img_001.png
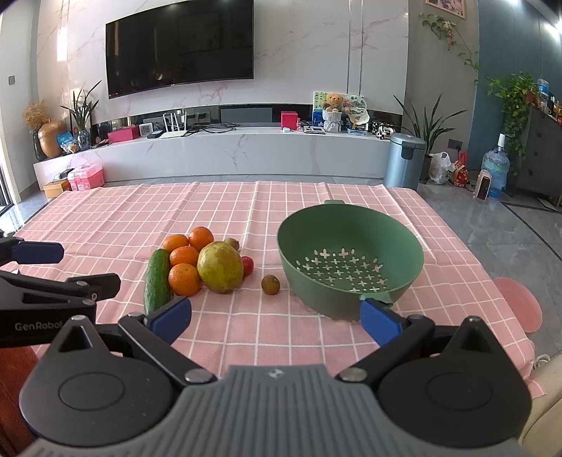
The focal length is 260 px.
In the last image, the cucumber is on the left.
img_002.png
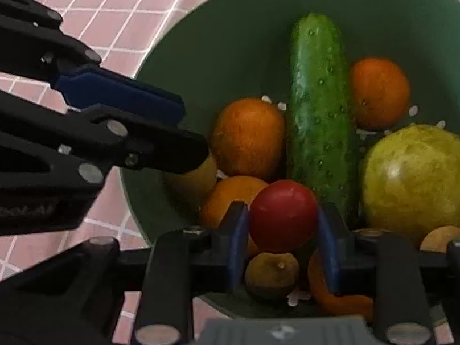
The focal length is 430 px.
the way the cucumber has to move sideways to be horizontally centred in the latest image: left.
